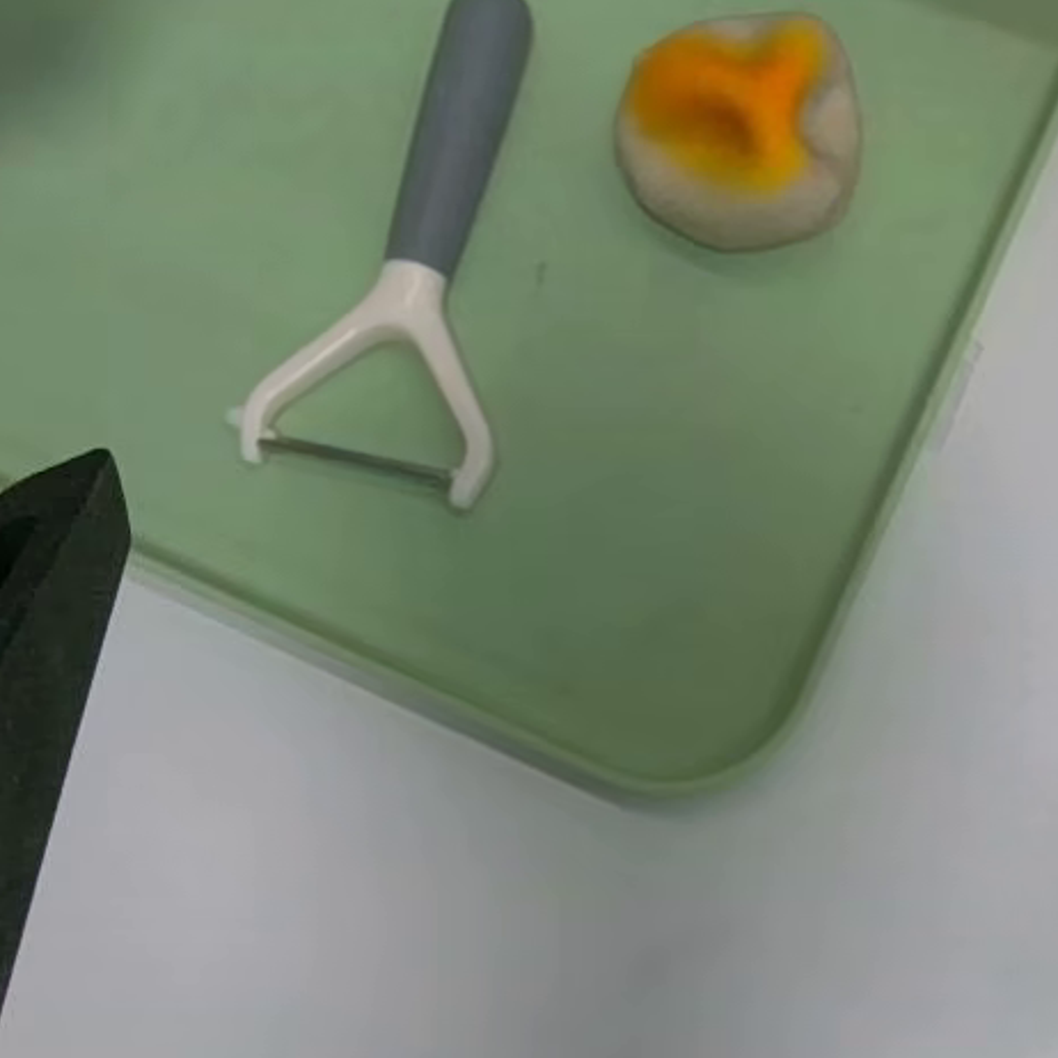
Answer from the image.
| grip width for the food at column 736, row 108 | 5.9 cm. |
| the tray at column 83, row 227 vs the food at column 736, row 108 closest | The food. |
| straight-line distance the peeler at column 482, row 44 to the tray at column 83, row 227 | 12.3 cm. |
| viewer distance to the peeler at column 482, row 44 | 38.9 cm. |
